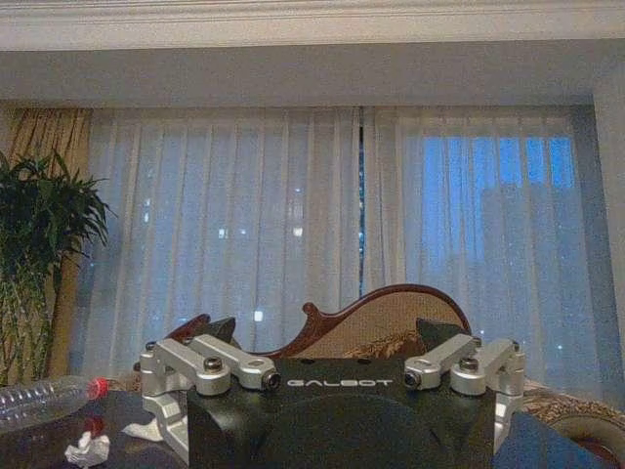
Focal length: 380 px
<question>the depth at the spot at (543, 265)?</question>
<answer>2.54 m</answer>
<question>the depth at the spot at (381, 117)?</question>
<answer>2.84 m</answer>
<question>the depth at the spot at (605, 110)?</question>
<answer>2.11 m</answer>
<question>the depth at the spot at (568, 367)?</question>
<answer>2.40 m</answer>
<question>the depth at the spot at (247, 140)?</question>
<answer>2.84 m</answer>
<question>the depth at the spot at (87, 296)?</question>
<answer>2.72 m</answer>
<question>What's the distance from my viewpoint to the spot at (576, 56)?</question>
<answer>1.94 m</answer>
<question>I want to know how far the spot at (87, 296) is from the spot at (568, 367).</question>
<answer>3.28 m</answer>
